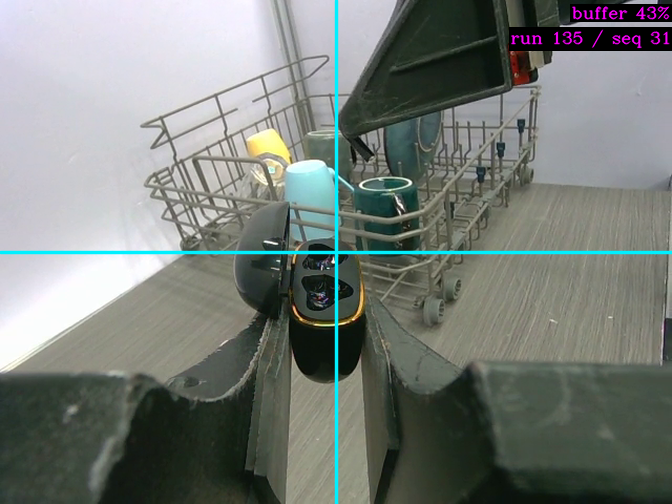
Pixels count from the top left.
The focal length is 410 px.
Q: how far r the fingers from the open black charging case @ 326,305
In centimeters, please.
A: 3.0
